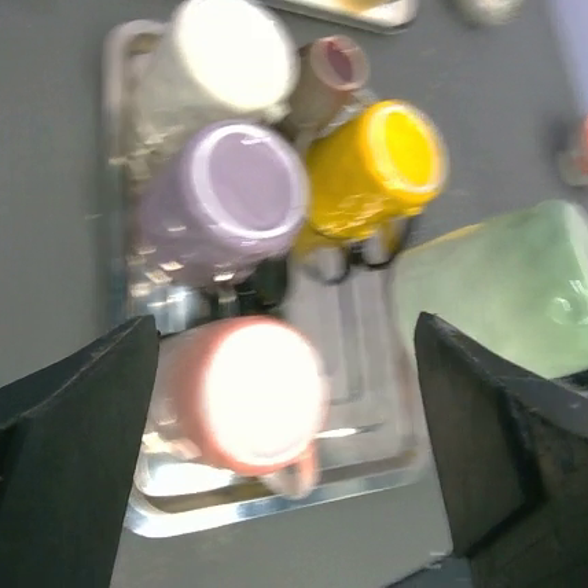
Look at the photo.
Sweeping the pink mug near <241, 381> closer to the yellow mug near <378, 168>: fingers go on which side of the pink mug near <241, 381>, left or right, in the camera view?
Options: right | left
left
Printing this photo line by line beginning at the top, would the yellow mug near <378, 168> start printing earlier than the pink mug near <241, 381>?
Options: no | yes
yes
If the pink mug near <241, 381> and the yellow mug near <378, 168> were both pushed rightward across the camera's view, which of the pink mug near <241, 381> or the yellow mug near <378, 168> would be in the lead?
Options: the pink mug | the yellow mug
the yellow mug
